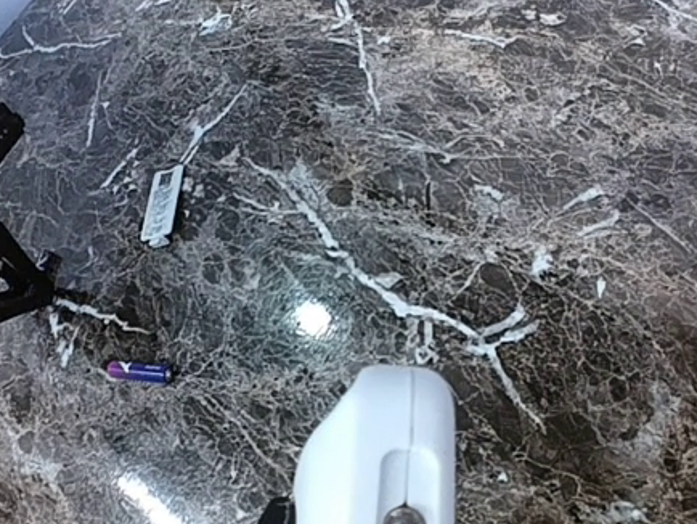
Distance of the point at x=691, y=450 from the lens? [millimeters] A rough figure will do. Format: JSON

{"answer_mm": 194}

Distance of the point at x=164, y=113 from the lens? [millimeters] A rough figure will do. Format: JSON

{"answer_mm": 383}

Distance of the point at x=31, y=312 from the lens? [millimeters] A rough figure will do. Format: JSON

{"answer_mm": 349}

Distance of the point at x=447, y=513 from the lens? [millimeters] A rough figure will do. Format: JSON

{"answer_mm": 62}

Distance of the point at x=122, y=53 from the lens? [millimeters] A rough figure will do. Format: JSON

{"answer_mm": 442}

